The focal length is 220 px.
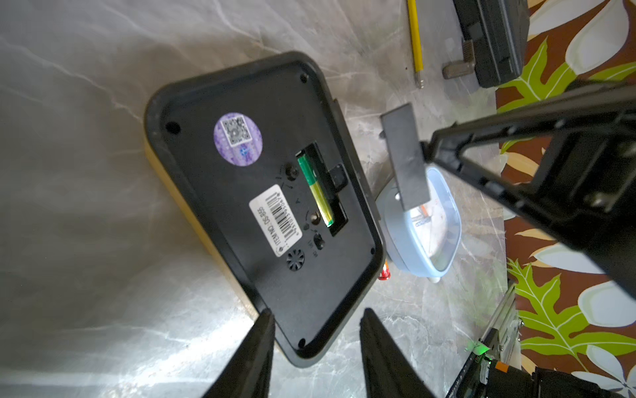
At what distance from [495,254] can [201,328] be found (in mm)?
599

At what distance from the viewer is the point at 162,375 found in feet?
0.376

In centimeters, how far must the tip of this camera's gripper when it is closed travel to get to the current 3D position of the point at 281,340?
3.2

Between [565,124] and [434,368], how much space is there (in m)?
0.331

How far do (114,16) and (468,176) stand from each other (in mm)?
191

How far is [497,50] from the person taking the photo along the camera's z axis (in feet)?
1.284

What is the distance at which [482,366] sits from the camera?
387mm

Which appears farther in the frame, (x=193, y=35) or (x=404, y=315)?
(x=404, y=315)

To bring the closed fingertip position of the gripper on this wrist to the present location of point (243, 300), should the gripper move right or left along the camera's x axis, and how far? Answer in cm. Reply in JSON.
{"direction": "left", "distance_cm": 3.6}

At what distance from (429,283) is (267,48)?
1.026 feet

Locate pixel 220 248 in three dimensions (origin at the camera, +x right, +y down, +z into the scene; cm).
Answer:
(-4.2, 2.1, 9.7)

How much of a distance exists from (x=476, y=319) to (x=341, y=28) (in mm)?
496

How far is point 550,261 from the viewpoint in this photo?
53.7 cm

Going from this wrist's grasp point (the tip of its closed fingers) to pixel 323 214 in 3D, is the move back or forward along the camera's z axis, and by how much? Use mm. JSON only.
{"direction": "forward", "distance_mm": 44}

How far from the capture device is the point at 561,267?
52.3 centimetres

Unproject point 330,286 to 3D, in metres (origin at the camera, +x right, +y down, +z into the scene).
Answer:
(0.009, 0.053, 0.140)

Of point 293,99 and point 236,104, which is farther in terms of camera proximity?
point 293,99

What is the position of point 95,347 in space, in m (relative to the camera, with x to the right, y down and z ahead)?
(-0.099, 0.063, 0.100)

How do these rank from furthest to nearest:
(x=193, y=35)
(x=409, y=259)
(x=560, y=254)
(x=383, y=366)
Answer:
(x=560, y=254)
(x=409, y=259)
(x=193, y=35)
(x=383, y=366)

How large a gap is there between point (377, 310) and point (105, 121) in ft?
0.814

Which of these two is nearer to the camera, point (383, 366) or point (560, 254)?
point (383, 366)

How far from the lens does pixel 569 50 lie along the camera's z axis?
1.560ft

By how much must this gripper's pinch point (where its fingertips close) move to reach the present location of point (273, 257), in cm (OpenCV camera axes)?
(-2.3, -2.1, 2.1)

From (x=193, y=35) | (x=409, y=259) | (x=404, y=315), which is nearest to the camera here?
(x=193, y=35)

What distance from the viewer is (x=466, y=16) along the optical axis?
0.377 metres

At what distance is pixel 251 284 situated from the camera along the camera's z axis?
0.106 m

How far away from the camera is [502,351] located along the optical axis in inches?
18.78
